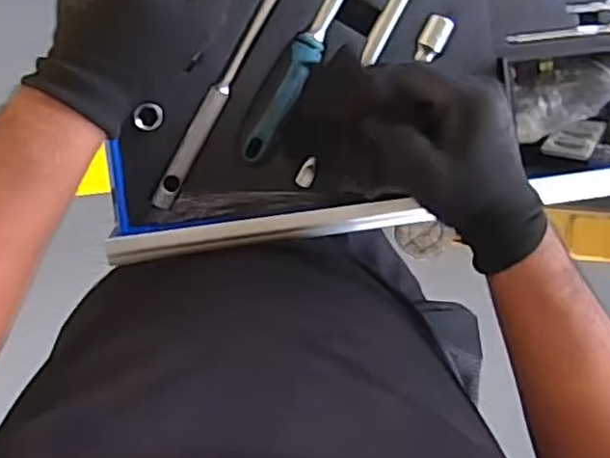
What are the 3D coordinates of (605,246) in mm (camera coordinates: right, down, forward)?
(656, 30, 1488)

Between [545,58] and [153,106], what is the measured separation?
30.9cm

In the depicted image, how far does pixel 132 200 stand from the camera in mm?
476

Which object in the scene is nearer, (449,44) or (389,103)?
(389,103)

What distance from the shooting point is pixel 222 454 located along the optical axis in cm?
26.4

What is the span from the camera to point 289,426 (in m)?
0.281

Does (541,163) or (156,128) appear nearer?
(156,128)

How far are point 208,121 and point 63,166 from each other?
0.138 meters

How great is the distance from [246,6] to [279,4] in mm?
25

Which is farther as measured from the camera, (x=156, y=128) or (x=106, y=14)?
(x=156, y=128)

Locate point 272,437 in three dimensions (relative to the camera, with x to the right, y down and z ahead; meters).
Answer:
(-0.013, 0.079, 0.275)

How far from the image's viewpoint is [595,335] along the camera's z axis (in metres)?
0.411

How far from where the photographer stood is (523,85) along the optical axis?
0.540 m

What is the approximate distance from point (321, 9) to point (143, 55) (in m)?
0.160

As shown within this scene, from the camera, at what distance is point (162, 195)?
483 millimetres

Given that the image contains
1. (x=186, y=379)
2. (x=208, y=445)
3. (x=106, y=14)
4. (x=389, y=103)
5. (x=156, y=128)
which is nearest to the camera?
(x=208, y=445)

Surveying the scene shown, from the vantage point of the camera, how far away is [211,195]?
486 millimetres

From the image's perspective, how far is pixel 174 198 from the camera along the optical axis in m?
0.485

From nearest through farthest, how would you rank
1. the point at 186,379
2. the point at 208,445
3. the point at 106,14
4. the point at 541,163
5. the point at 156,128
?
the point at 208,445
the point at 186,379
the point at 106,14
the point at 156,128
the point at 541,163

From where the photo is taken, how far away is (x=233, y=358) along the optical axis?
0.324 metres

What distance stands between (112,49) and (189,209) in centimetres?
14.8

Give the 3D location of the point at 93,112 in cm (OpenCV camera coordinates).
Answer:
(-12.1, -6.8, 37.3)

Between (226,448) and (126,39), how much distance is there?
0.741ft
